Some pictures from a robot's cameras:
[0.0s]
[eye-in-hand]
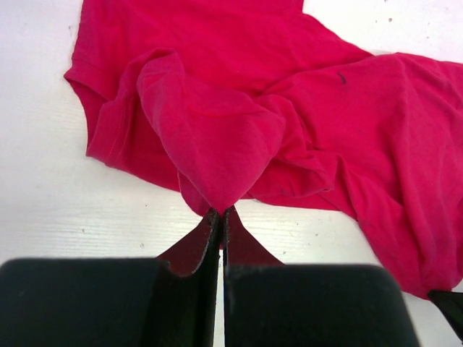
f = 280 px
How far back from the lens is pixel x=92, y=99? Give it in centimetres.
28.2

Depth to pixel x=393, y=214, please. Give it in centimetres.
38.7

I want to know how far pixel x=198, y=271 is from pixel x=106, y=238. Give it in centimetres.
27.1

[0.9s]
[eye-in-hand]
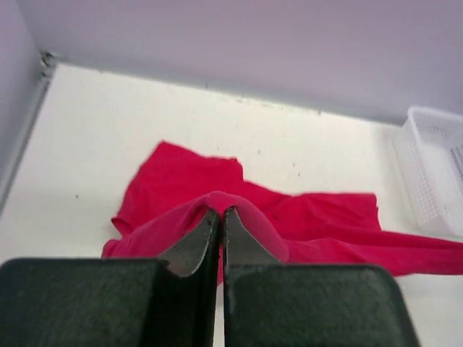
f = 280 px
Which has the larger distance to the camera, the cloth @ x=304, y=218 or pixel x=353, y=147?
pixel x=353, y=147

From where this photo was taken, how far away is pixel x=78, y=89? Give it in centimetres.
61.0

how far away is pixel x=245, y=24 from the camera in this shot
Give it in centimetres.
58.3

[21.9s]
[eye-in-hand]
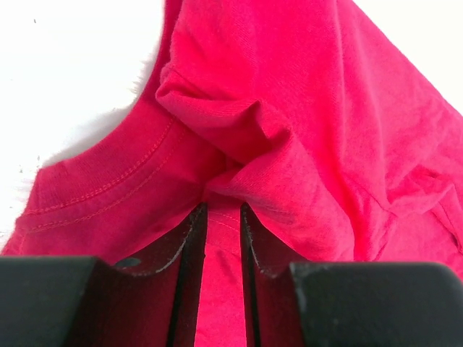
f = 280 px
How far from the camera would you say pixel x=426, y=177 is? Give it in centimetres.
22.3

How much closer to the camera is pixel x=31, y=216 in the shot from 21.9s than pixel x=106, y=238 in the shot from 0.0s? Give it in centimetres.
18.1

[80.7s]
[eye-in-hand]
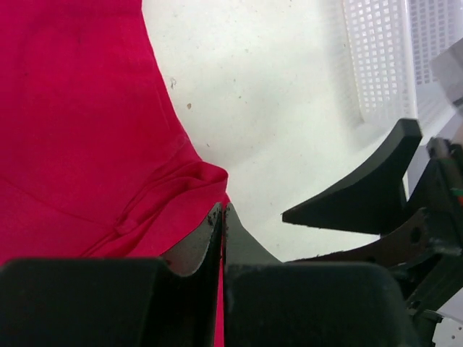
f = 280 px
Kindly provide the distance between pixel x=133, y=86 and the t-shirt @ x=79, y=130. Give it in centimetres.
5.8

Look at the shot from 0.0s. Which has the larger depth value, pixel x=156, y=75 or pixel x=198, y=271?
pixel x=156, y=75

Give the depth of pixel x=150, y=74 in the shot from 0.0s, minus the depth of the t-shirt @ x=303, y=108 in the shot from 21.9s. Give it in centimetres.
13.8

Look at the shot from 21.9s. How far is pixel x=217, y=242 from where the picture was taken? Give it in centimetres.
16.6

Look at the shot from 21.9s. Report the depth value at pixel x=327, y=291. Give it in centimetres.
3.2

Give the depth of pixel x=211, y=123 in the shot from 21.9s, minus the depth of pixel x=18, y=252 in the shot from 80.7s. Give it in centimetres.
-6.3

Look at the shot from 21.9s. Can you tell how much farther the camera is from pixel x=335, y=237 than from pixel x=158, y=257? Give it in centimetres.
6.7

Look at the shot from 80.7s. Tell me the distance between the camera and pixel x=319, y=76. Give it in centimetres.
43.1

